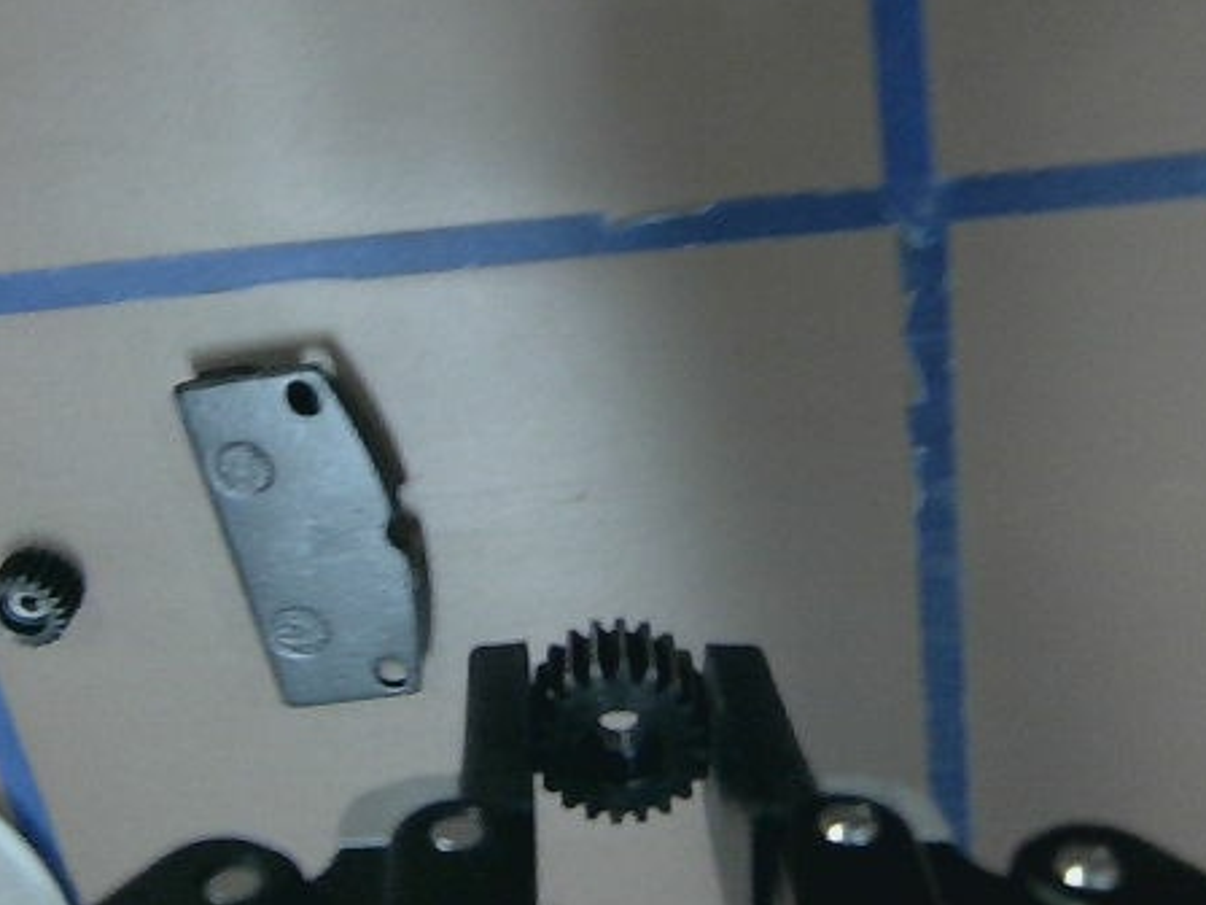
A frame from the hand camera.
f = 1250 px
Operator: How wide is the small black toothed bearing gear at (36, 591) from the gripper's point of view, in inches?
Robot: 0.8 in
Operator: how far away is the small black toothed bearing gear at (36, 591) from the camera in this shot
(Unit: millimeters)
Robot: 298 mm
